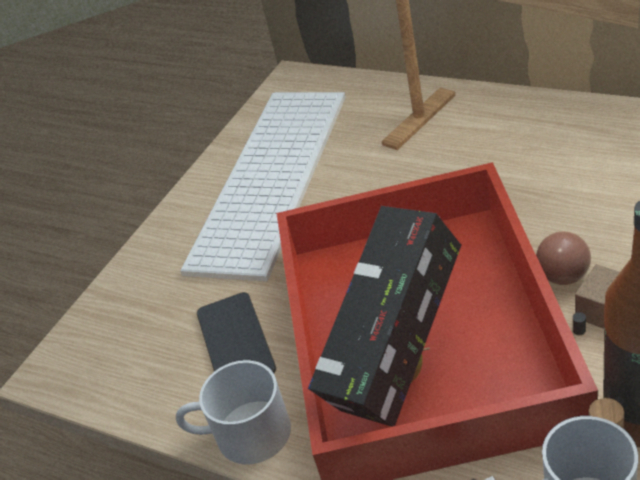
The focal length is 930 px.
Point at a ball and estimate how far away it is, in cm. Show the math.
Location: (564, 257)
Edge pixels: (554, 233), (576, 281)
Size in pixels = sqrt((576 - 554)**2 + (281 - 233)**2) = 53 px
Real size ~ 6.4 cm
Distance = focal length * real size / size in pixels = 930 * 6.4 / 53 = 112.3 cm
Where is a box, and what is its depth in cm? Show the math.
Location: (386, 315)
Edge pixels: (349, 413), (423, 211)
Size in pixels = sqrt((423 - 349)**2 + (413 - 211)**2) = 215 px
Real size ~ 23.2 cm
Distance = focal length * real size / size in pixels = 930 * 23.2 / 215 = 100.4 cm
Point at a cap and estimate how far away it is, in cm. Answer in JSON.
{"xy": [579, 323], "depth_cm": 108.7}
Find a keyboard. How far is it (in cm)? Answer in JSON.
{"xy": [264, 187], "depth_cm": 140.4}
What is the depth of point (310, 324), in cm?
119.4
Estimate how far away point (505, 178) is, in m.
1.337
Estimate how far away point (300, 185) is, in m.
1.393
